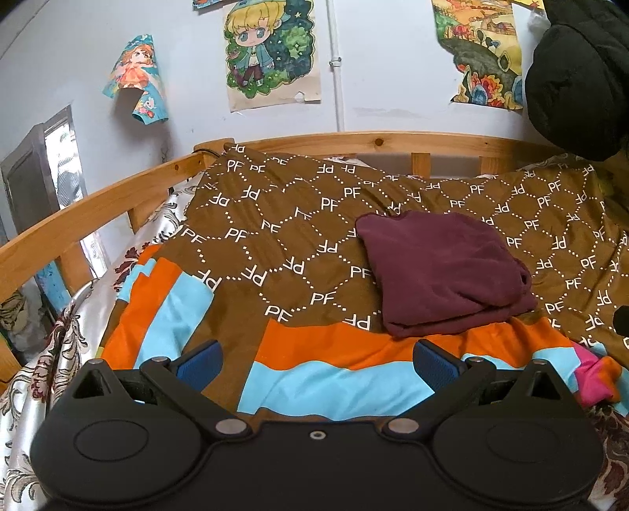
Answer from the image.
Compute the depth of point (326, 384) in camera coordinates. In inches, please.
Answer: Point (326, 384) lies at roughly 10.1 in from the camera.
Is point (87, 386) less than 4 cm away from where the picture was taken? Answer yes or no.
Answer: No.
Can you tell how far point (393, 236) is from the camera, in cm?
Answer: The range from the camera to point (393, 236) is 46.8 cm.
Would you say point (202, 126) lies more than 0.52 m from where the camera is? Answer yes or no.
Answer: Yes.
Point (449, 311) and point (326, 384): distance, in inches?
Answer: The straight-line distance between point (449, 311) and point (326, 384) is 6.1 in.
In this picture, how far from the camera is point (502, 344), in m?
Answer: Point (502, 344) appears at a camera distance of 0.286 m.
